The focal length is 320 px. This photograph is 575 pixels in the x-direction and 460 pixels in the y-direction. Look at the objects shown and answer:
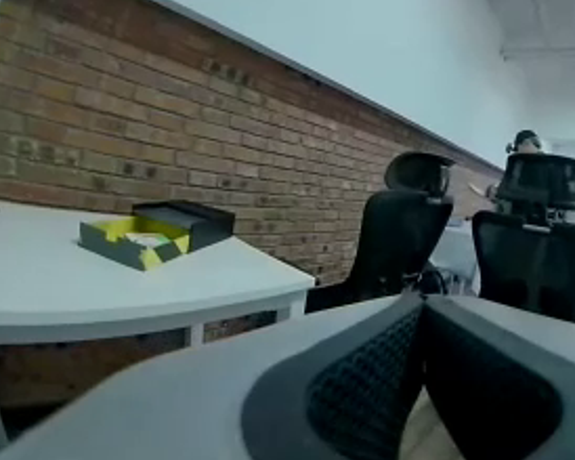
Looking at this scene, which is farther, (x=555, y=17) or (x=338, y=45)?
(x=555, y=17)

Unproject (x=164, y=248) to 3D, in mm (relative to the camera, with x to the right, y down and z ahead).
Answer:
(-285, 49, 798)

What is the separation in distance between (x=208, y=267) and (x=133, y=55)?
720 millimetres

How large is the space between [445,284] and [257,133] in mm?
1466

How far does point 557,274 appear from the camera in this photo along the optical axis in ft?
2.75

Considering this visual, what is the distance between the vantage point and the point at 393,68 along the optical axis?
1.56 metres

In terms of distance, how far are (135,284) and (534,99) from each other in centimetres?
495.3

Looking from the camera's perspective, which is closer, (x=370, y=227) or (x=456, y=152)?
(x=370, y=227)

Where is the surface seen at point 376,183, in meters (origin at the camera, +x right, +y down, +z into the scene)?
(0.548, -0.281, 1.952)

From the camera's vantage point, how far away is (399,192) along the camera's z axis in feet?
3.36

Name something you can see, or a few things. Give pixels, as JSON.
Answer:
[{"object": "white table", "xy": [64, 290]}]

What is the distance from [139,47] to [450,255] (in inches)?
80.10

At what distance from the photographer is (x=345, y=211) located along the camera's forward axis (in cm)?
182.4

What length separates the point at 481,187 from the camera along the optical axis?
10.651 feet

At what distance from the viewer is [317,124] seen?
153.5cm

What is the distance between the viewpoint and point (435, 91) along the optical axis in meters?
1.91

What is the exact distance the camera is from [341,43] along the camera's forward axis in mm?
1286

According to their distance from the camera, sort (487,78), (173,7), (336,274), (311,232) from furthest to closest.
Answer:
(487,78) > (336,274) > (311,232) > (173,7)
